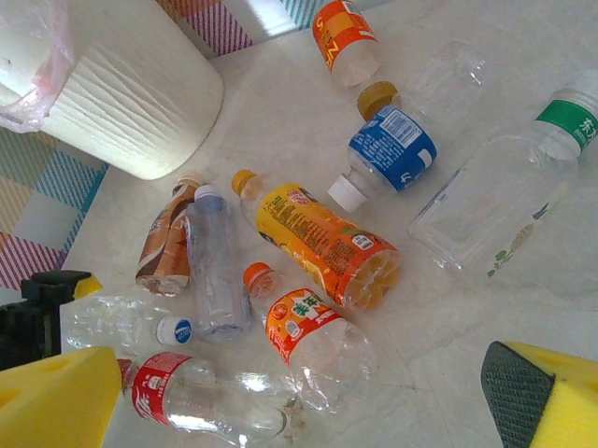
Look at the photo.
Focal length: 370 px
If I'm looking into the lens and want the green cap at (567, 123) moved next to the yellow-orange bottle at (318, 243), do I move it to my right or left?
right
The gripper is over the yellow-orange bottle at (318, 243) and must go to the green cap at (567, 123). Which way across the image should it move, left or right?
right
